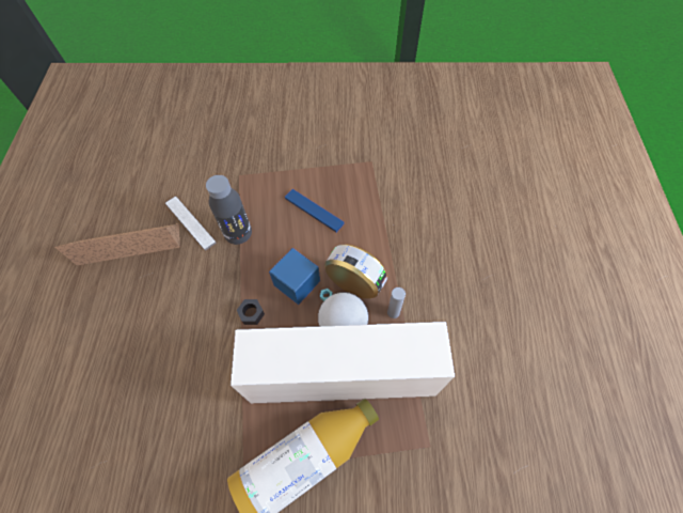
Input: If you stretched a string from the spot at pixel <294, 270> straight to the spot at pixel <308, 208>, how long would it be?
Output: 5.5 inches.
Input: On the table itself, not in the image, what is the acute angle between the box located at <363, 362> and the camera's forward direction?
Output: 89°.
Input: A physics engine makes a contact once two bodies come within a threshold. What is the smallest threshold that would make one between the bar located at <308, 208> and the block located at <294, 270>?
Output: 3.1 inches.
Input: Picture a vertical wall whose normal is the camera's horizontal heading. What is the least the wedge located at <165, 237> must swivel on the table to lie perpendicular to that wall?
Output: 80°.
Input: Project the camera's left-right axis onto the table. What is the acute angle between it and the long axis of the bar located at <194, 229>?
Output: 48°.
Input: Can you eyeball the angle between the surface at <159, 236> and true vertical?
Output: 0°.
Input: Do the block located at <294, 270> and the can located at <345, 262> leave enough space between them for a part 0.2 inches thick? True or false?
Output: True.
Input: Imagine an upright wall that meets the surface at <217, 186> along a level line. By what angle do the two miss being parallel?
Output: 89°.
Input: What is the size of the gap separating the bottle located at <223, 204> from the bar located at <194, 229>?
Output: 0.6 inches.
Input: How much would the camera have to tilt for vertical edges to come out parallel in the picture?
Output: 62°.
